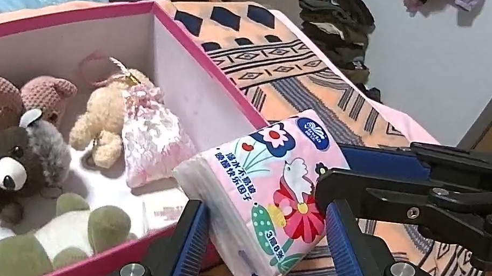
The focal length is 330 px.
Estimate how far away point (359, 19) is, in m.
1.567
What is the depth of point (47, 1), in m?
0.693
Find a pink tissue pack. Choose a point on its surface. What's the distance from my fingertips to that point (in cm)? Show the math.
Where the fingertips would meet: pixel (268, 210), depth: about 13.1 cm
Pink tissue pack: pixel (268, 174), depth: about 12.2 cm
Ahead = object depth - fingertip depth = 12.2 - 13.1 = -0.9 cm
Right of the fingertips: about 0.0 cm
Down from the fingertips: about -1.6 cm
Distance = sqrt(ahead^2 + right^2 + down^2) = sqrt((-0.9)^2 + 0.0^2 + (-1.6)^2) = 1.8 cm
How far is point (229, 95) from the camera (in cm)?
26.2
